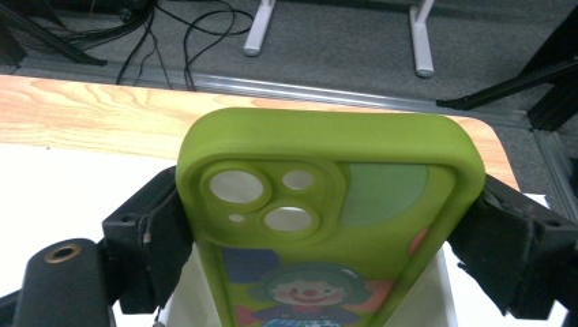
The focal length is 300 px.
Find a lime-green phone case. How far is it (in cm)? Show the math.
Position in the image: (327, 195)
Endpoints: (188, 217), (460, 217)
Size in pixels = 460 - 188 = 272 px
Real size ≈ 7.1 cm
Distance from the camera = focal length * real size / size in pixels = 300 * 7.1 / 272 = 7.8 cm
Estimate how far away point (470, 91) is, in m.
1.242
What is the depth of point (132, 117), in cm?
28.9
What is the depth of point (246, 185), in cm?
7.1
